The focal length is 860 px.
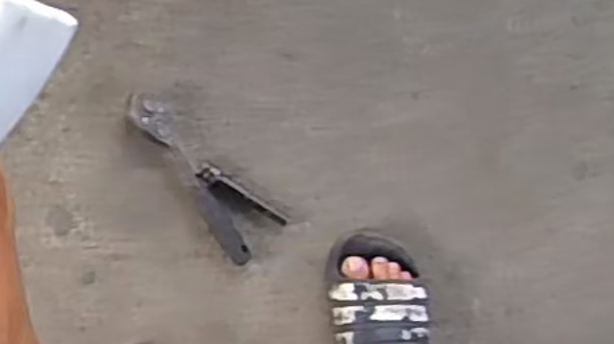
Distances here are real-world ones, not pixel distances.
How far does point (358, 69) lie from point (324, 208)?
179 millimetres

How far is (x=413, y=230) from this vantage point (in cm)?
106.5

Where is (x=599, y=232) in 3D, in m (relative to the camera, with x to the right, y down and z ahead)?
(0.386, 0.080, 1.133)

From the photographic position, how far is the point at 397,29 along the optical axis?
3.478 ft

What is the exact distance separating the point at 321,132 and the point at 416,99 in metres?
0.13

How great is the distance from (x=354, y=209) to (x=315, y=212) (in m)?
0.05

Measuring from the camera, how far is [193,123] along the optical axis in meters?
1.04

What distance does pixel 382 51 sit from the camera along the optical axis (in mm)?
1063

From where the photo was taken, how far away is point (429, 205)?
1093 mm

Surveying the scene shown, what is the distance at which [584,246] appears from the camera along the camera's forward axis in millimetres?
1130

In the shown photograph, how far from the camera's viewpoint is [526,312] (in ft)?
3.69

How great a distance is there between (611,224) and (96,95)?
684 millimetres

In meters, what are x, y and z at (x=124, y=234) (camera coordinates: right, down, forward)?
(-0.225, 0.077, 1.058)

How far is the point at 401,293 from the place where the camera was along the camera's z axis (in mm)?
1045

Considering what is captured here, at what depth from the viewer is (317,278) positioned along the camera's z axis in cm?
108.5

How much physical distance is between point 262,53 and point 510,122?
1.083ft

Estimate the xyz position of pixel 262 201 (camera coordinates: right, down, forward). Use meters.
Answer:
(-0.055, 0.037, 1.066)

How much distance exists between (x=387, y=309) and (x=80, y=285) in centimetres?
37.8
